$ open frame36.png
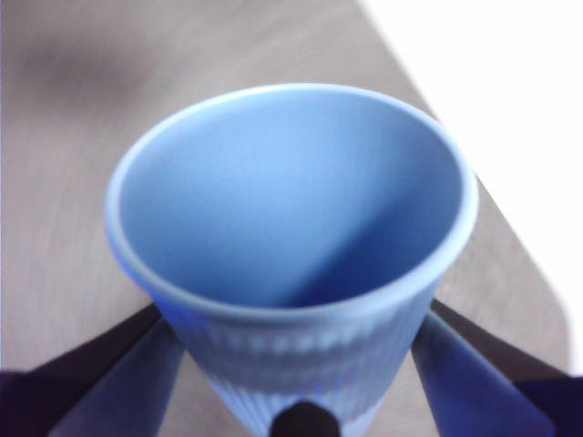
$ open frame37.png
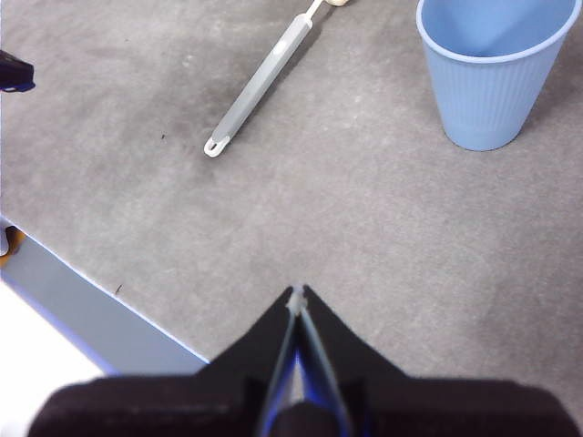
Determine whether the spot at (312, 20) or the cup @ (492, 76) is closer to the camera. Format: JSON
{"estimate": "cup @ (492, 76)"}
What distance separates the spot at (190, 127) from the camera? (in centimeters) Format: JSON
{"estimate_cm": 41}
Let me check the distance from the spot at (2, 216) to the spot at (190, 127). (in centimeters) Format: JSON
{"estimate_cm": 24}
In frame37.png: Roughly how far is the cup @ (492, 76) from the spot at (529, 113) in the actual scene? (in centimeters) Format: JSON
{"estimate_cm": 11}
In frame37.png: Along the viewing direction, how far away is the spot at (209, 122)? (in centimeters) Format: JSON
{"estimate_cm": 41}
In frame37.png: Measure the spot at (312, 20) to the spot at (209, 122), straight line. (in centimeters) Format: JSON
{"estimate_cm": 15}
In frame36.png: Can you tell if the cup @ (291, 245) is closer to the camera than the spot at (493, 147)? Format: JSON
{"estimate": true}
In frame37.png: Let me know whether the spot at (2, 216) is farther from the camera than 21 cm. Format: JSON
{"estimate": true}
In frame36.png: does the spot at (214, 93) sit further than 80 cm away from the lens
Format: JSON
{"estimate": false}
